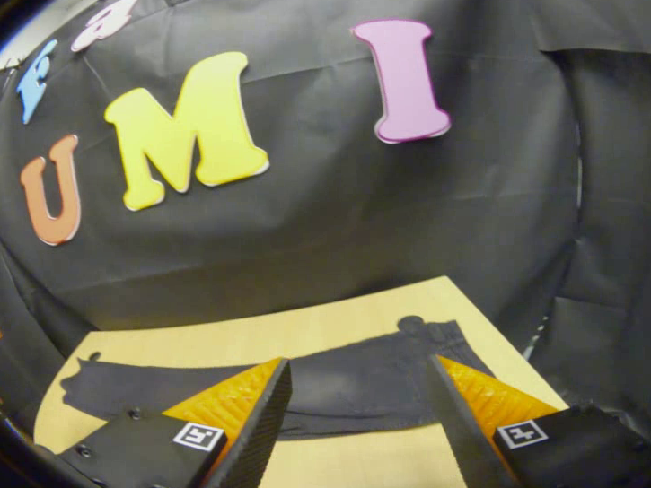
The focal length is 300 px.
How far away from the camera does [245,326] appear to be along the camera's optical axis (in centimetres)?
67.5

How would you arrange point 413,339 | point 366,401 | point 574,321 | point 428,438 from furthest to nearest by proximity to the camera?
point 574,321 → point 413,339 → point 366,401 → point 428,438

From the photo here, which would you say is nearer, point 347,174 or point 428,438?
point 428,438

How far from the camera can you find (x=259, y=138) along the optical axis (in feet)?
1.817

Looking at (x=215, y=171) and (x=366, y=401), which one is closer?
(x=366, y=401)

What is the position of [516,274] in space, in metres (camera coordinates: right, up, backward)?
(0.573, -0.104, -0.724)

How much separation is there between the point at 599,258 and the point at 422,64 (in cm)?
80.3

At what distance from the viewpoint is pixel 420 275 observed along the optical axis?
27.30 inches

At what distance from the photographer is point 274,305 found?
0.686 m

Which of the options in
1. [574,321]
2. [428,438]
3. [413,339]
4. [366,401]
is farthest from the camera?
[574,321]

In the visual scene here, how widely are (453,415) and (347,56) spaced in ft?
2.259

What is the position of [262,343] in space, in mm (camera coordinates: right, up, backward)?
(-144, -248, -594)

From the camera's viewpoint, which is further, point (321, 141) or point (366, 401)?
point (321, 141)

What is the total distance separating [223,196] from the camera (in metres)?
0.592

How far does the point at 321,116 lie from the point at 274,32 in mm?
277

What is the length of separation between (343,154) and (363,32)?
13.89 inches

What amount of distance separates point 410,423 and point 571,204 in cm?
84.5

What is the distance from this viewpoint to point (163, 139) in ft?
1.734

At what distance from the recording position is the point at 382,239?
65.0 centimetres

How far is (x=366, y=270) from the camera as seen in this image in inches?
26.57

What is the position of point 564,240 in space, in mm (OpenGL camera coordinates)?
(743, 12, -672)

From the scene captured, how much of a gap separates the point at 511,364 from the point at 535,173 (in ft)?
1.936

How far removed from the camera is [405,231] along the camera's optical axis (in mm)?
648
